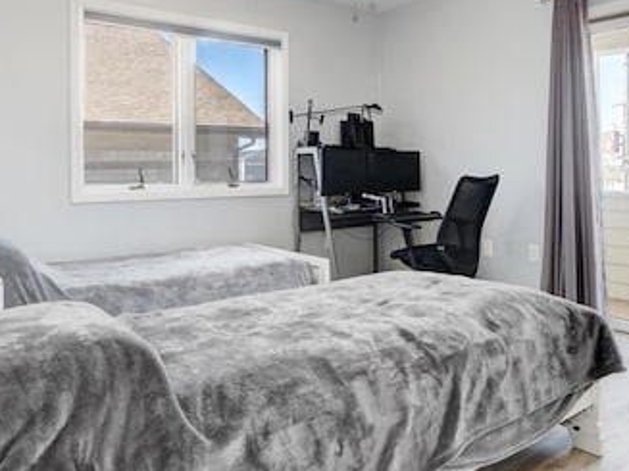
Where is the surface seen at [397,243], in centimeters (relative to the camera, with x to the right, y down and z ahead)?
(75, 6, 515)

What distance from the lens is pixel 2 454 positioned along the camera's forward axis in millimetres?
1082

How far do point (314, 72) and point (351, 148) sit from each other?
0.76 metres

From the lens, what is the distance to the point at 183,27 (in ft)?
13.7

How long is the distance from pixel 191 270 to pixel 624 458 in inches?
90.7

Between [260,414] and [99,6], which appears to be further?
[99,6]

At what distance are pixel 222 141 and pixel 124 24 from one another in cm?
106

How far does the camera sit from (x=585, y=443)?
2191 millimetres

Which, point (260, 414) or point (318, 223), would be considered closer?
point (260, 414)

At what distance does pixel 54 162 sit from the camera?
3.75 m

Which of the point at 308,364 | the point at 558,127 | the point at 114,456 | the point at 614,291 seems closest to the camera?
the point at 114,456

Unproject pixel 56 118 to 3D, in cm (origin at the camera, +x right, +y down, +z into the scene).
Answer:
(-157, -74, 373)

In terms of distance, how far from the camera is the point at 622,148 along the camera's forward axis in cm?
405

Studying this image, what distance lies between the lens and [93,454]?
1154mm

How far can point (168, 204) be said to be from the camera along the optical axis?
419 centimetres

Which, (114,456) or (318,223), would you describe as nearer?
(114,456)

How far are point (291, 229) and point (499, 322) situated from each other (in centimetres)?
303

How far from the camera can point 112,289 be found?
9.98 ft

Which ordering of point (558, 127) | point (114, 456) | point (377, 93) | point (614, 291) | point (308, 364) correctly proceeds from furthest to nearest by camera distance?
point (377, 93) → point (614, 291) → point (558, 127) → point (308, 364) → point (114, 456)

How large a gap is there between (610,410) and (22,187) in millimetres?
3413

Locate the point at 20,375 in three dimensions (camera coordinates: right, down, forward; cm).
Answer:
(-51, 24, 113)

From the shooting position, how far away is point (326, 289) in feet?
7.54

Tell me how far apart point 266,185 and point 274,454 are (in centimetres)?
346
